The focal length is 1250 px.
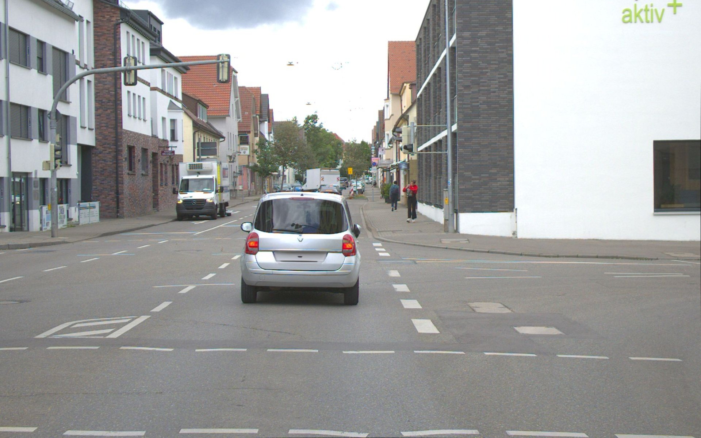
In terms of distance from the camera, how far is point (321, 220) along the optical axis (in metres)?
16.8

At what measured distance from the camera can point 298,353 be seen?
40.3 ft

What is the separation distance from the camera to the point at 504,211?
3938 cm

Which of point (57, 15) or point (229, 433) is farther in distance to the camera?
point (57, 15)

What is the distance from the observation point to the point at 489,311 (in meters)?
17.1

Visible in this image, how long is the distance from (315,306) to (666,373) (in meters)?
7.07

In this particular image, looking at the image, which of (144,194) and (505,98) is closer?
(505,98)

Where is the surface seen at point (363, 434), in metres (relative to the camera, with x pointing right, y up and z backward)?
(0.10, -1.43, -8.18)

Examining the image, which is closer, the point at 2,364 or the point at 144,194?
the point at 2,364

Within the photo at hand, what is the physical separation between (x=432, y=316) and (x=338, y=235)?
5.66ft

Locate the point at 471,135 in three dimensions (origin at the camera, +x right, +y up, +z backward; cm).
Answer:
(389, 247, -3939)

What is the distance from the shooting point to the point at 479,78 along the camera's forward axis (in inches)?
1547

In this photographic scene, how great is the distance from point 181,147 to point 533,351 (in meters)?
66.6

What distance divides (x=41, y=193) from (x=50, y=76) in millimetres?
4803

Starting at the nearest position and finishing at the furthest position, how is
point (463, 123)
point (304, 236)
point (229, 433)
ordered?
point (229, 433) < point (304, 236) < point (463, 123)

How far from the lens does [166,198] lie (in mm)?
73338

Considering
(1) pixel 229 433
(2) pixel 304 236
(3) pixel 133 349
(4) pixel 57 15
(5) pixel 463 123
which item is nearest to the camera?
(1) pixel 229 433

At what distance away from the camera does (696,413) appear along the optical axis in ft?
30.2

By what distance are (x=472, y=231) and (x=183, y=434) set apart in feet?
103

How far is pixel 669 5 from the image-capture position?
128ft

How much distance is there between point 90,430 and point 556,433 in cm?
309

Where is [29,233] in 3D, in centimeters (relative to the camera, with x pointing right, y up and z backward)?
(-1110, -66, -4358)

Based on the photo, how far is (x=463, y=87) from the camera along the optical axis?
42837mm
